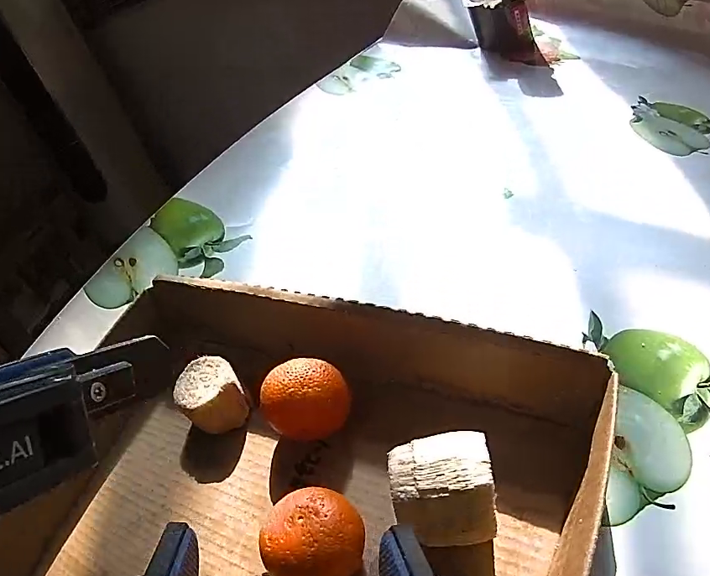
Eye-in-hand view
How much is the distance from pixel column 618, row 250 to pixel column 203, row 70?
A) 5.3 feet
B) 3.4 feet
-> A) 5.3 feet
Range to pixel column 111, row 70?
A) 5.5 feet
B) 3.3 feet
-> A) 5.5 feet
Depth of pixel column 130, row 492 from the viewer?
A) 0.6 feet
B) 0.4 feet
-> A) 0.6 feet
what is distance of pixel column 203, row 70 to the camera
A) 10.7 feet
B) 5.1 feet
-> B) 5.1 feet
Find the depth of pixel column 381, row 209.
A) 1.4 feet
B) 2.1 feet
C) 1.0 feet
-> C) 1.0 feet
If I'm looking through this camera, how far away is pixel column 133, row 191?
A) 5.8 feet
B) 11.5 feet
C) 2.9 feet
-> A) 5.8 feet
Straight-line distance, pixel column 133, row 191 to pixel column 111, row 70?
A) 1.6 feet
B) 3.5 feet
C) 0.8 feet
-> A) 1.6 feet
